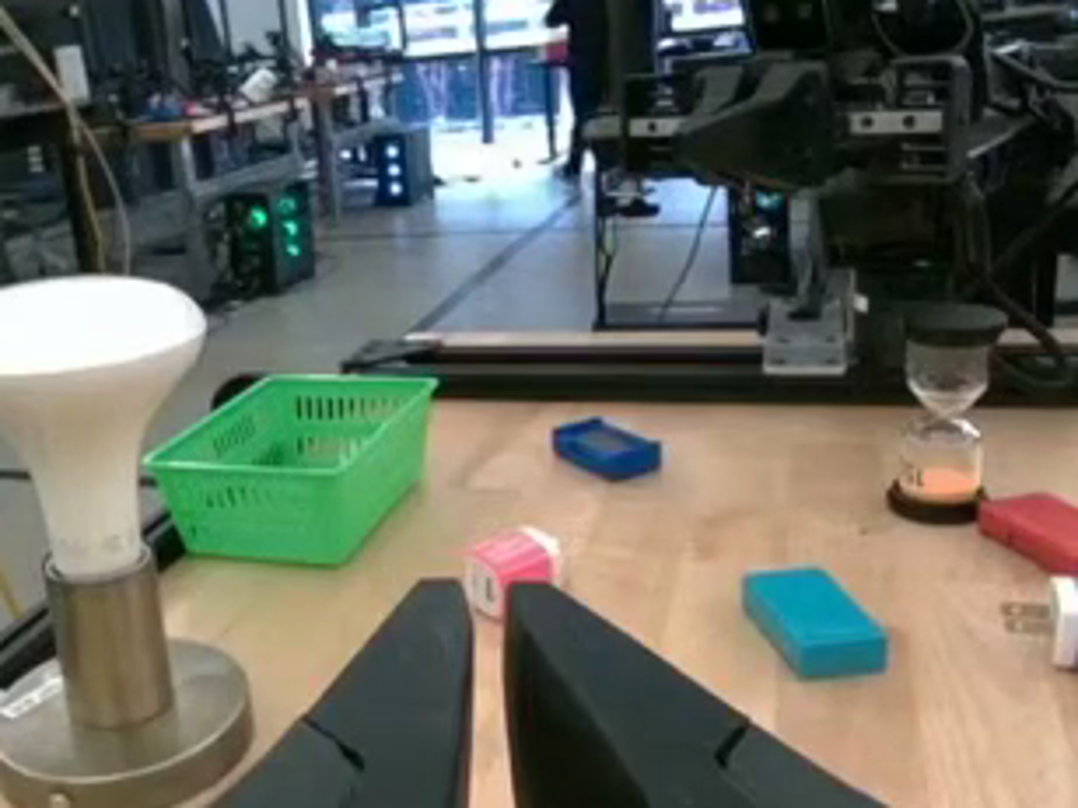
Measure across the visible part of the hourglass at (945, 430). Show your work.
Actual size ≈ 10.5 cm
Edge pixels: (936, 524), (958, 304)
Apparent size = √((958 - 936)² + (524 - 304)²) = 221 px
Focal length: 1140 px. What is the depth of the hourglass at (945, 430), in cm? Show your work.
Distance from the camera = focal length · actual size / apparent size = 1140 · 10.5 / 221 = 54.2 cm
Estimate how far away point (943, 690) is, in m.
0.414
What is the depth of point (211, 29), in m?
4.503
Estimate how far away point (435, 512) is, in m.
0.616
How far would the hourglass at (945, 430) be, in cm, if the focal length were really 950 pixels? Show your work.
Distance from the camera = focal length · actual size / apparent size = 950 · 10.5 / 221 = 45.1 cm
